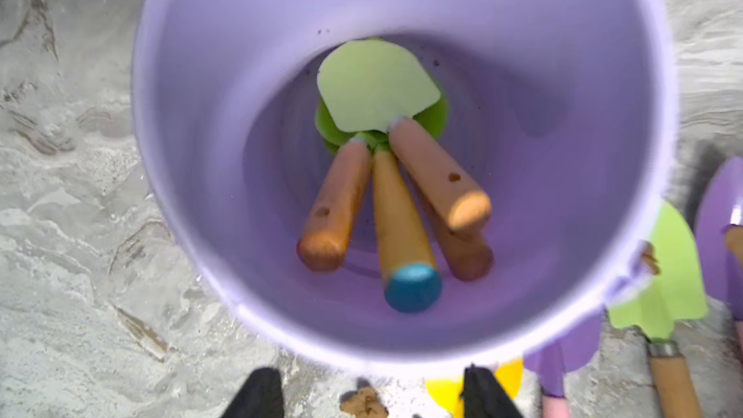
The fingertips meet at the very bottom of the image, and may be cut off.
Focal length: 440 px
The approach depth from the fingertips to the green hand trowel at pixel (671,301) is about 183 millimetres.
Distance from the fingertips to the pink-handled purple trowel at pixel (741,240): 370 millimetres.
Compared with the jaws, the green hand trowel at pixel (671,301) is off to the right.
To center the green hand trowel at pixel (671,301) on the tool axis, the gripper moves 219 millimetres right and 157 millimetres down.
